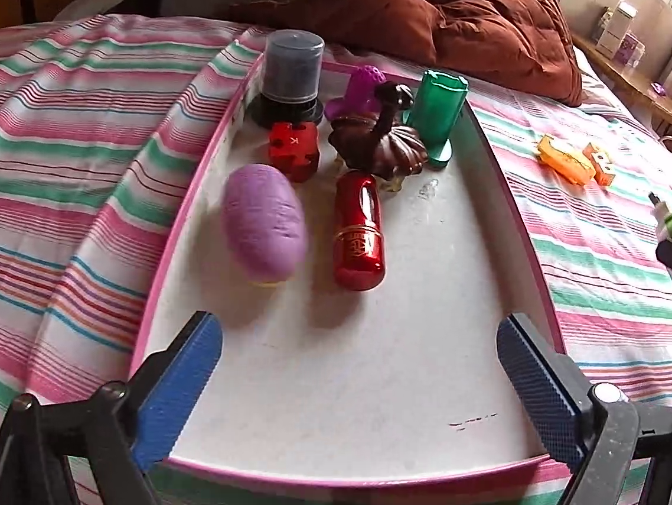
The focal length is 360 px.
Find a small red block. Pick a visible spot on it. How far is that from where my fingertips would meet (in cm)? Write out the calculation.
Where the fingertips would meet: at (357, 306), depth ≈ 13.1 cm
Small red block: at (294, 149), depth ≈ 22.7 cm
Ahead = object depth - fingertip depth = 22.7 - 13.1 = 9.6 cm
Right of the fingertips ≈ -4.0 cm
Down from the fingertips ≈ -7.5 cm
Distance = sqrt(ahead^2 + right^2 + down^2) = sqrt(9.6^2 + (-4.0)^2 + (-7.5)^2) = 12.8 cm
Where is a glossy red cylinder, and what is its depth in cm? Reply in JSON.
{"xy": [360, 233], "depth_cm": 18.3}
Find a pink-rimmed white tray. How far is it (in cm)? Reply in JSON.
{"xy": [515, 213], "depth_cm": 21.6}
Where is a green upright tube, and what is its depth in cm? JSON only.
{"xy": [436, 112], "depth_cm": 26.7}
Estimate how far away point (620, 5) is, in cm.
83.3
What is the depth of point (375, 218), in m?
0.20
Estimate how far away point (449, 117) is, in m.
0.27
